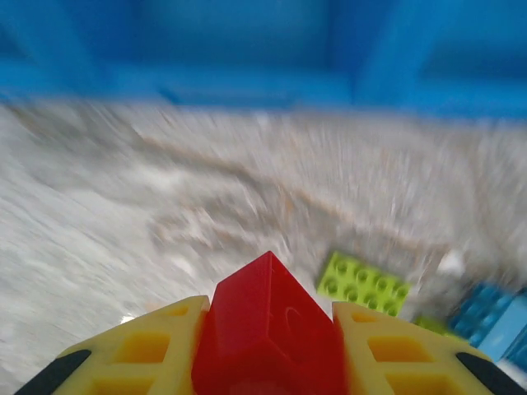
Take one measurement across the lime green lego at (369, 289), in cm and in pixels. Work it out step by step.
True size ~ 6.3 cm
Opposite edges: (326, 270), (402, 304)
Apparent size = sqrt((402 - 326)**2 + (304 - 270)**2) = 83 px
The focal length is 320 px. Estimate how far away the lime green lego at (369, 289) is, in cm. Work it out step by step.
Depth = focal length * true size / apparent size = 320 * 6.3 / 83 = 24.3 cm
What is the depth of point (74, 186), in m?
0.219
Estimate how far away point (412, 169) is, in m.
0.236
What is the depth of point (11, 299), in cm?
22.2
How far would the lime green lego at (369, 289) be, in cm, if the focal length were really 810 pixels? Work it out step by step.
Depth = focal length * true size / apparent size = 810 * 6.3 / 83 = 61.5 cm
